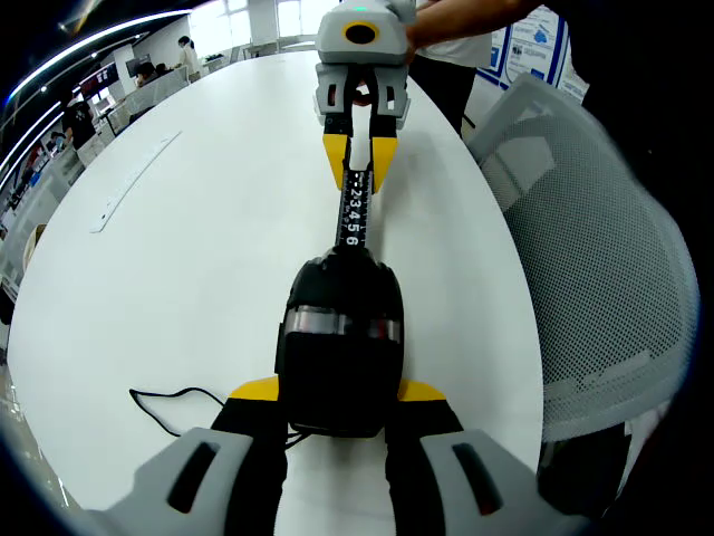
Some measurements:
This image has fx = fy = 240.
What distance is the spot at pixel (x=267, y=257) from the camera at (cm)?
It's about 19.4 cm away.
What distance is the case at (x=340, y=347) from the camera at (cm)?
It's about 8.2 cm away.
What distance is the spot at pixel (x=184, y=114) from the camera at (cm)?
It's about 44.3 cm away.
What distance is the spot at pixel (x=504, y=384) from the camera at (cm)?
It's about 14.0 cm away.
